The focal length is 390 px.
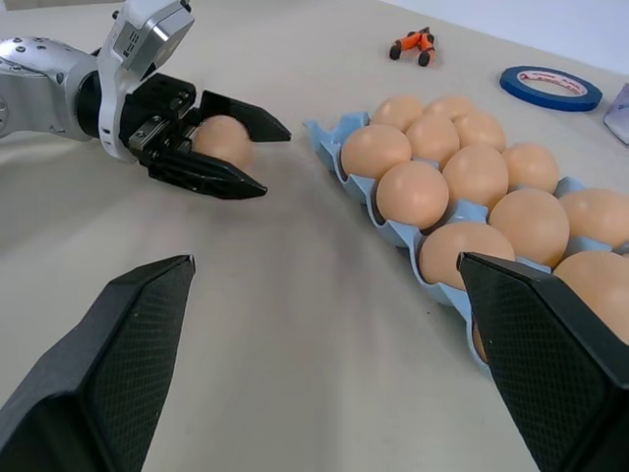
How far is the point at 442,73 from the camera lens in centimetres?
49.3

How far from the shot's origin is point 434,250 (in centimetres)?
19.6

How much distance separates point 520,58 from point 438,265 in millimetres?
523

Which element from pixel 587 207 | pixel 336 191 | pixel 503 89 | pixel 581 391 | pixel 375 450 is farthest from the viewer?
pixel 503 89

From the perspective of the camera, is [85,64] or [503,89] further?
[503,89]

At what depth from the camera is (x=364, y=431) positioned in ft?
0.528

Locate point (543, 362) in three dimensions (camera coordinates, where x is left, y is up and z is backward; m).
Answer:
(-0.042, -0.023, -0.068)

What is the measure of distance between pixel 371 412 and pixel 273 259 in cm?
10.2

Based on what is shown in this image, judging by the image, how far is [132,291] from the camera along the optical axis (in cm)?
7.1

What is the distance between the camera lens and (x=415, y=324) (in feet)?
0.669

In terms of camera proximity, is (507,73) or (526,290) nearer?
(526,290)

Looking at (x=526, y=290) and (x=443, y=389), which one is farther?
(x=443, y=389)

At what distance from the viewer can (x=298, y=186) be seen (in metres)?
0.288

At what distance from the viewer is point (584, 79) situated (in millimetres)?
519

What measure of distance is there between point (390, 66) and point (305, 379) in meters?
0.438

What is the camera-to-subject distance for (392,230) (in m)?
0.218

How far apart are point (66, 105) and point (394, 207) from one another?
0.731 feet

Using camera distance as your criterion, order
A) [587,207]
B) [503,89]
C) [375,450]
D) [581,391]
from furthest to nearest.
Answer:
1. [503,89]
2. [587,207]
3. [375,450]
4. [581,391]

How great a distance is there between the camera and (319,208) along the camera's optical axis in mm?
271

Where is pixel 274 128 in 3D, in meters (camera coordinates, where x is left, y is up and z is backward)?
(0.029, 0.084, -0.311)

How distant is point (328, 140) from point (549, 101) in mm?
301

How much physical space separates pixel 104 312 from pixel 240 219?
19.0 cm

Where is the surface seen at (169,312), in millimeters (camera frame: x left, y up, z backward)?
(31, -17, -84)
